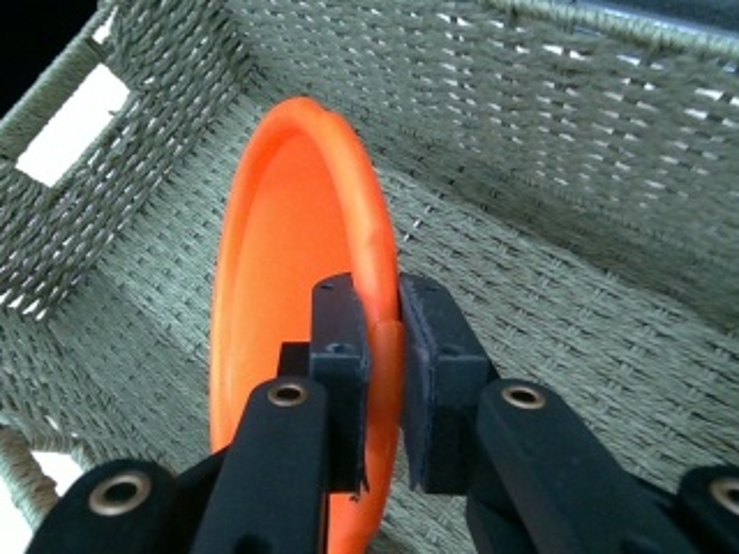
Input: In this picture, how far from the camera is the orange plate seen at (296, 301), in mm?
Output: 203 mm
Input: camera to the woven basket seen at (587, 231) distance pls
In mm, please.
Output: 271 mm
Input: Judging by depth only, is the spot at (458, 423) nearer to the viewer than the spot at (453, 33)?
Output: Yes
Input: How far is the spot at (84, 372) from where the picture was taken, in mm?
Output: 318 mm
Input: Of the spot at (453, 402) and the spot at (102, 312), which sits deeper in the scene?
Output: The spot at (102, 312)
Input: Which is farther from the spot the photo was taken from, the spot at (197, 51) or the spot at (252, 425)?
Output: The spot at (197, 51)
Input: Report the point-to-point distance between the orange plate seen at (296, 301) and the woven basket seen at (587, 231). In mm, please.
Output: 161 mm
